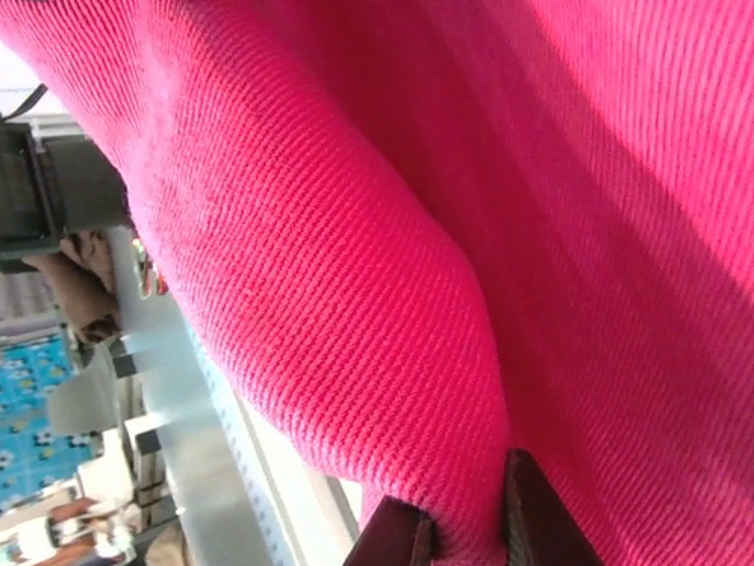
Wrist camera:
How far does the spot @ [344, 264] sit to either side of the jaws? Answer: 0.7 inches left.
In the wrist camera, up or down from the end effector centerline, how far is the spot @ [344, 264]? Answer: 1.4 inches up.
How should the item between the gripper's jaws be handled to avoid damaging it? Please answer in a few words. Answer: Grip gently and avoid snagging
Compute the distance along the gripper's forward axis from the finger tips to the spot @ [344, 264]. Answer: About 0.3 inches.
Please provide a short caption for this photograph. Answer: Gripper holding pink ribbed fabric
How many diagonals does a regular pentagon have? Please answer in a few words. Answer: Five diagonals
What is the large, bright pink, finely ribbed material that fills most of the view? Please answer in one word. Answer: Fabric
